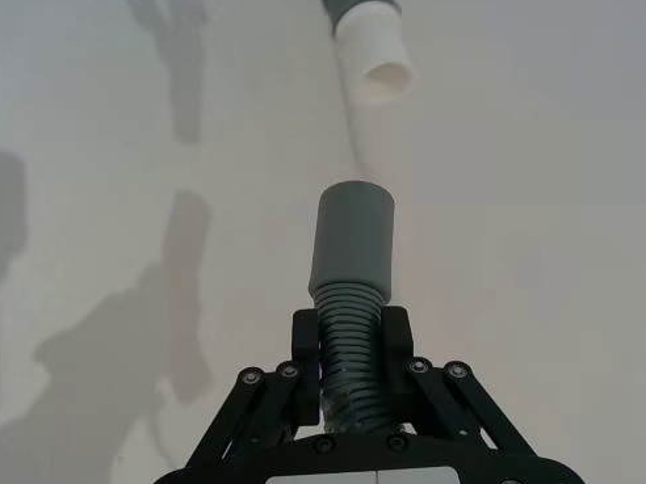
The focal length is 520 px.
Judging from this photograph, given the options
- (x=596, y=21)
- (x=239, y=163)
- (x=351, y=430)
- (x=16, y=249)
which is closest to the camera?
(x=351, y=430)

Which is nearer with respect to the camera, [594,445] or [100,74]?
[100,74]

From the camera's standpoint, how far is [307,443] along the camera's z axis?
0.112m

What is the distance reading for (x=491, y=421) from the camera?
126 millimetres

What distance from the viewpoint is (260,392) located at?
0.470 feet

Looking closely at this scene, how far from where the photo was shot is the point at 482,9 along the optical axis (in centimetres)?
48.9

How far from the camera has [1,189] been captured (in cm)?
23.3

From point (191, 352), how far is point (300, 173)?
0.161 metres

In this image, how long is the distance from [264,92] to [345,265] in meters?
0.245

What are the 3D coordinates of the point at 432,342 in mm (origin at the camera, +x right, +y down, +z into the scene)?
(100, 93, 467)

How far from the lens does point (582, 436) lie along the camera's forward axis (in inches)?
16.24

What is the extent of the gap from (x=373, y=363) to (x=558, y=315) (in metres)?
0.344

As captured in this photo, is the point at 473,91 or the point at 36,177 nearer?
the point at 36,177

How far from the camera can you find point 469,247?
1.579ft

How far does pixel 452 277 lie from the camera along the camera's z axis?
18.87 inches

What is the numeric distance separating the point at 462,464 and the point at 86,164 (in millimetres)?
233

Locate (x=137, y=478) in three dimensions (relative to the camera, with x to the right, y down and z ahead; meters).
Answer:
(-0.089, 0.113, 0.241)

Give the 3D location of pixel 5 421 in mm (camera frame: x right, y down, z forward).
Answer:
(-132, 75, 211)

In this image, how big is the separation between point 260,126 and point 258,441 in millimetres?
270

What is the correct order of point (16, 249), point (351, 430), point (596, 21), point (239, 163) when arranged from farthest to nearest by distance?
point (596, 21)
point (239, 163)
point (16, 249)
point (351, 430)

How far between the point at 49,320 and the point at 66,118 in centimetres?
10.3

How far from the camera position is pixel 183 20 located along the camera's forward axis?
0.339 m

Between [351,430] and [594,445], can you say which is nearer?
[351,430]
